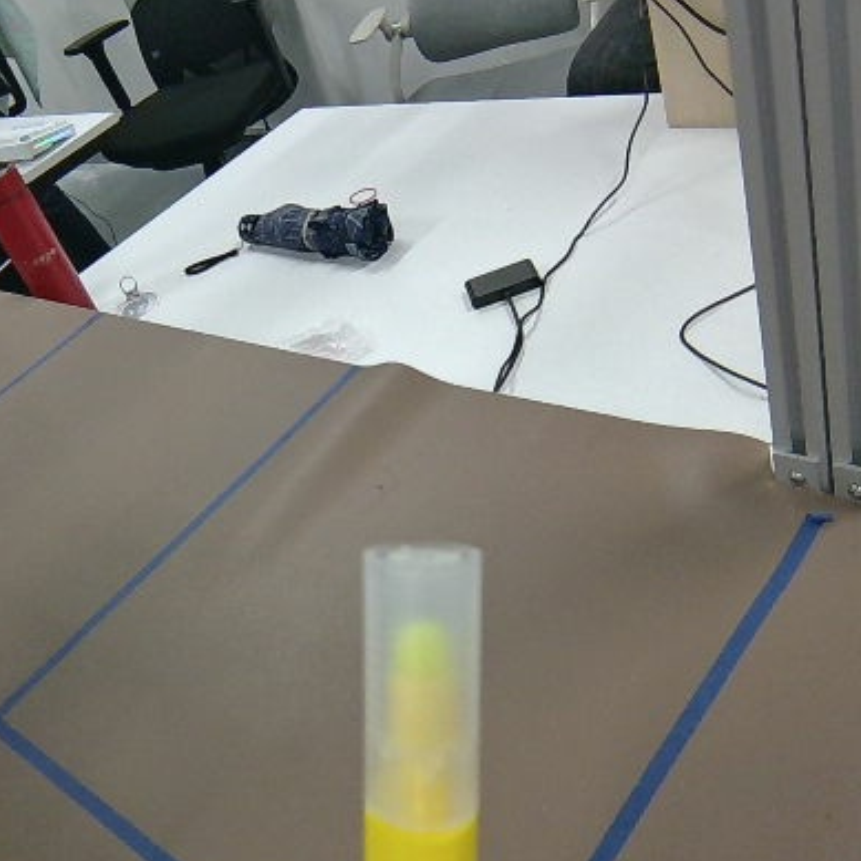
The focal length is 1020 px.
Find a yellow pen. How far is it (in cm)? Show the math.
Pixel: (421, 589)
Edge pixels: (367, 783), (477, 783)
Span in the image = 477 - 367 = 110 px
Actual span ≈ 1.5 cm
Depth = focal length × actual span / span in the image = 1020 × 1.5 / 110 = 13.9 cm
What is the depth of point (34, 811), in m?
0.613
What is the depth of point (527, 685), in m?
0.553
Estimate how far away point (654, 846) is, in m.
0.462
